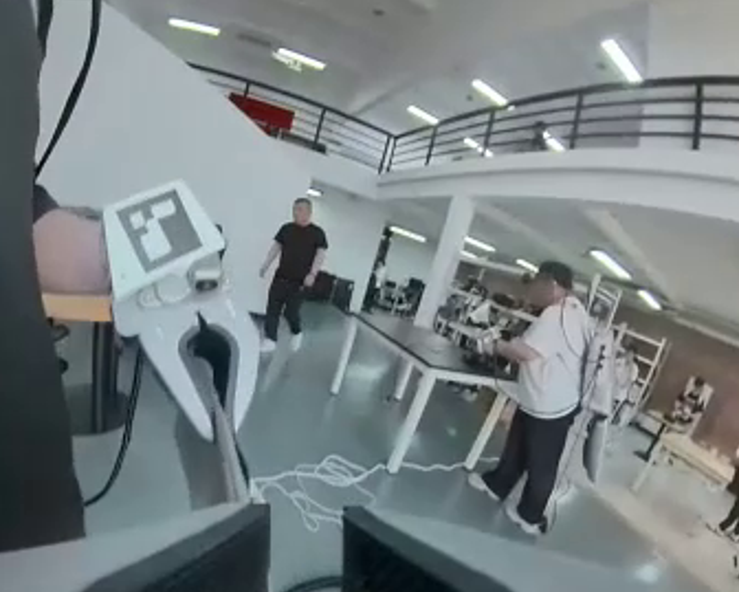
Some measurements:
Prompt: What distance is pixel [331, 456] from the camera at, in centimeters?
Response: 189.8cm

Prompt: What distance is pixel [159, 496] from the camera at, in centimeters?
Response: 111.0cm

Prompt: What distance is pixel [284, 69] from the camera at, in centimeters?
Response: 776.1cm

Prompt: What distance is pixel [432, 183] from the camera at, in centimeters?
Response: 499.6cm

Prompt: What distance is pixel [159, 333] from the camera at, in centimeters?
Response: 23.1cm

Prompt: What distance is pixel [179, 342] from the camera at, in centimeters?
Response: 23.8cm

